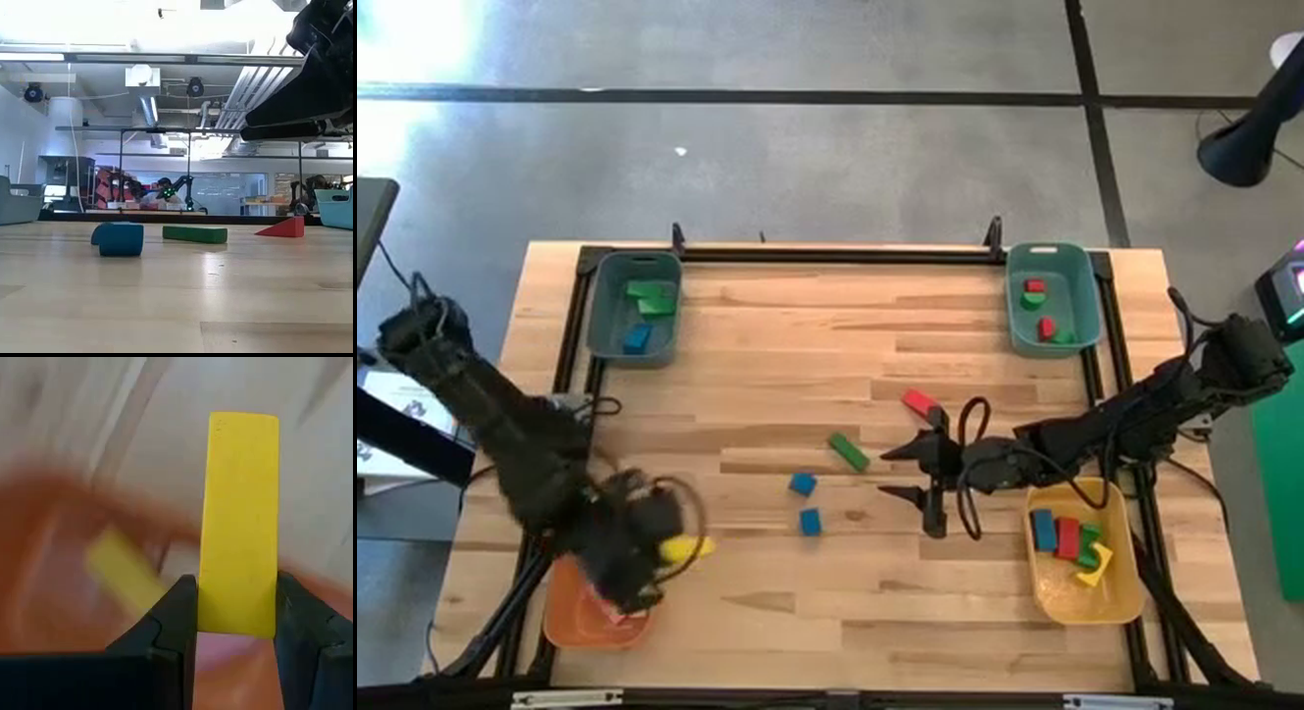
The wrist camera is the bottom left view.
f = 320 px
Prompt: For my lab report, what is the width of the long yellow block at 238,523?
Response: 2.3 cm

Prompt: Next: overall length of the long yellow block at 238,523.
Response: 7.1 cm

